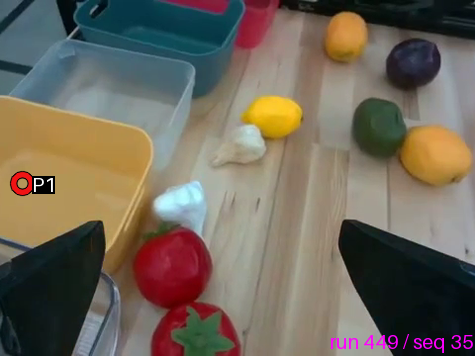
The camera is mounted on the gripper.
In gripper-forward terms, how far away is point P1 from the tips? around 242 millimeters
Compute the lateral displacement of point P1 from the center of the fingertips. left by 205 millimeters
